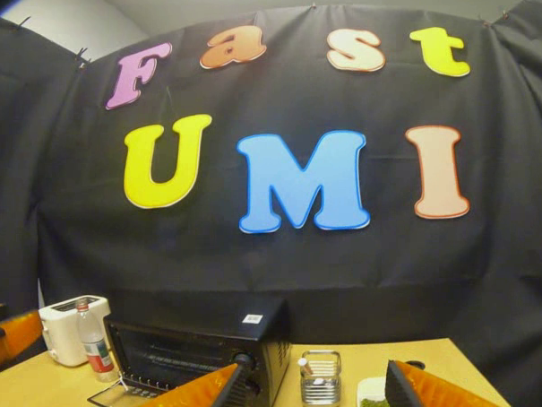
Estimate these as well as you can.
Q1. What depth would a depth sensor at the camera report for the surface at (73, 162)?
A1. Looks like 95.2 centimeters.

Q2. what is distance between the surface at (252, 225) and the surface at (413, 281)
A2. Just about 45.3 centimeters.

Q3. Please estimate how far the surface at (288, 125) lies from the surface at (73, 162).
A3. approx 85.3 centimeters

